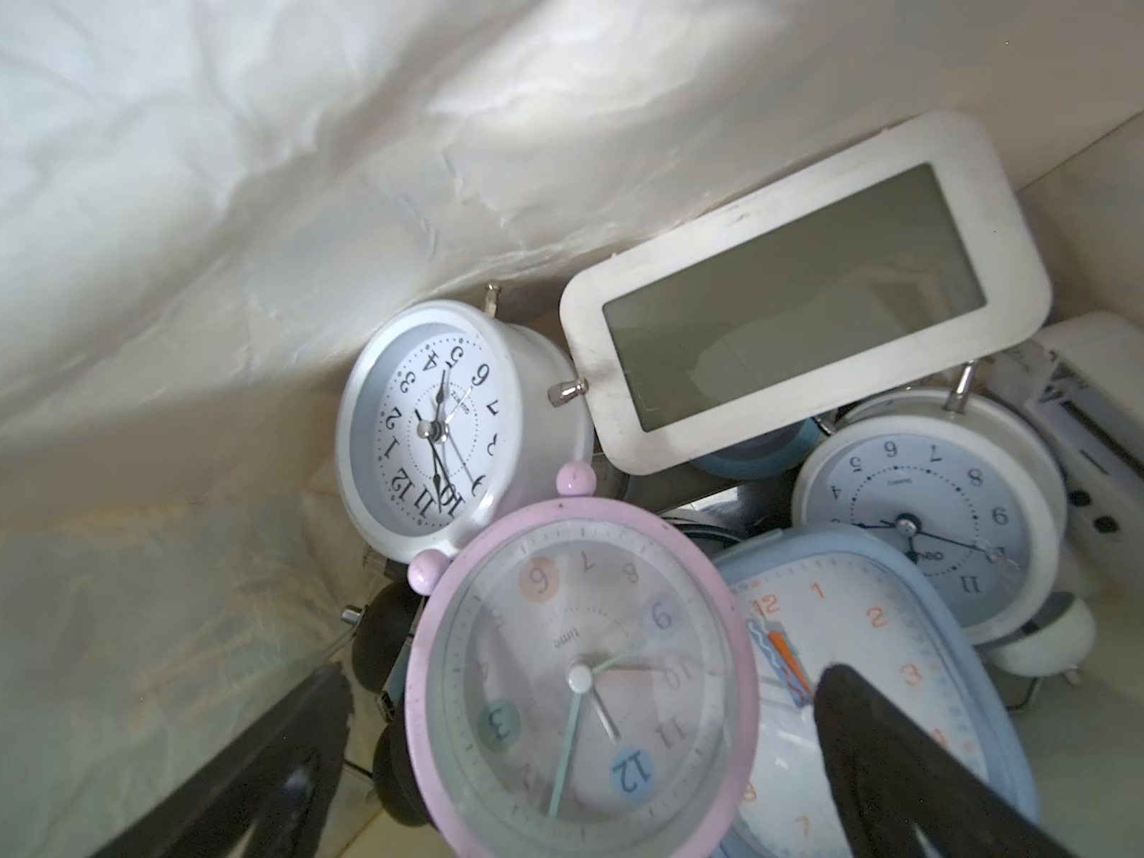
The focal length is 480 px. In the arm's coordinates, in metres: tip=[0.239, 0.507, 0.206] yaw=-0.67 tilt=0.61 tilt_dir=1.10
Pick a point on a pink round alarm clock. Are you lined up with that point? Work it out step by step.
Pink round alarm clock: at (584, 683)
Spot straight below the gripper: (603, 644)
Error right in the picture ≈ -0.005 m
Error up in the picture ≈ -0.010 m
Picture right, in the arm's axes = (cos(yaw), sin(yaw)) = (cos(-0.67), sin(-0.67)) = (0.784, -0.621)
Picture up, in the arm's axes = (-sin(yaw), cos(yaw)) = (0.621, 0.784)
Move = error right × picture right + error up × picture up = -0.005 × (0.784, -0.621) + (-0.010) × (0.621, 0.784) = (-0.010, -0.005) m
Goal = tip + move = (0.239, 0.507) + (-0.010, -0.005) = (0.229, 0.502) m
Length of the move = √((-0.010)² + (-0.005)²) = 0.011 m
Lined up (within 0.02 m)? 0.011 < 0.02, so yes
